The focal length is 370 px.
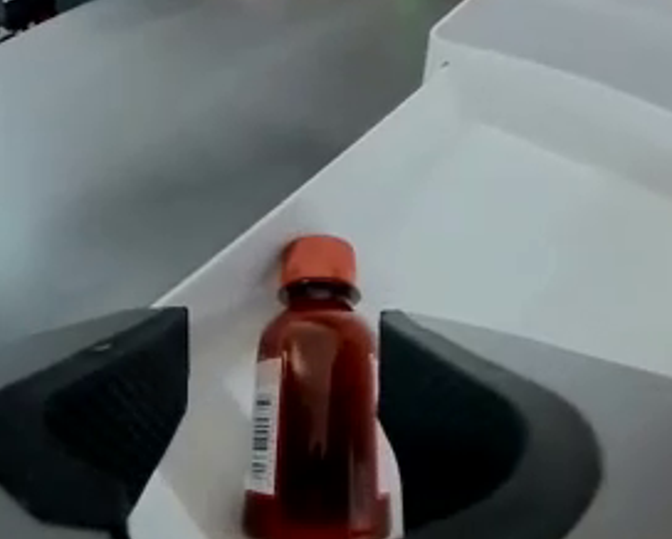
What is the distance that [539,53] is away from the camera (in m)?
0.157

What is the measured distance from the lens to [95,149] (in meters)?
0.241

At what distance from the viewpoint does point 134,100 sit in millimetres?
272

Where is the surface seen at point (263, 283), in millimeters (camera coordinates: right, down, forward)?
(-29, 6, 151)

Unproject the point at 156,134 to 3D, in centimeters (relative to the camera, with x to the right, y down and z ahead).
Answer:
(-13.6, -9.5, 25.0)

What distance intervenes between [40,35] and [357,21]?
469 mm

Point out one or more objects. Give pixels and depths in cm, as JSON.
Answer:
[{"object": "small red bottle", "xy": [317, 431], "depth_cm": 11.6}, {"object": "open box", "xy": [601, 55], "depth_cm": 15.6}]

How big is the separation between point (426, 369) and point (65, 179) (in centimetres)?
26.7

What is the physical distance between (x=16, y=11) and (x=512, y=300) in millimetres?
2470

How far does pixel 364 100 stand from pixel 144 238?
0.621 ft

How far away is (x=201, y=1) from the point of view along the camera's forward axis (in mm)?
394

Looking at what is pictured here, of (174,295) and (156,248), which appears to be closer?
(174,295)

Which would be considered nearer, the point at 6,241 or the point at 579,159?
the point at 579,159

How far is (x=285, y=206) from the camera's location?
0.465 ft

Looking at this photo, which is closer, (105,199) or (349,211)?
(349,211)

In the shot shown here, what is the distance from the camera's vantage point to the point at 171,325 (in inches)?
3.59

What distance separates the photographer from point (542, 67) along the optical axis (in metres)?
0.151

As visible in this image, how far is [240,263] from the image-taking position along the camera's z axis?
14.0 cm
